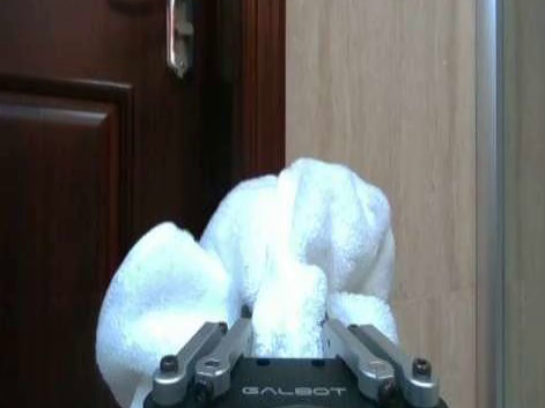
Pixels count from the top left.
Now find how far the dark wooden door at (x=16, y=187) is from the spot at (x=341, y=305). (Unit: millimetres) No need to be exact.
476 millimetres

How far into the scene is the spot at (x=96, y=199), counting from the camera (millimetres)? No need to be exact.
540 millimetres

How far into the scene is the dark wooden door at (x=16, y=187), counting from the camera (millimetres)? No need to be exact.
492 millimetres

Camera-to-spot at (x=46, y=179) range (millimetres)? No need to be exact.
509 millimetres

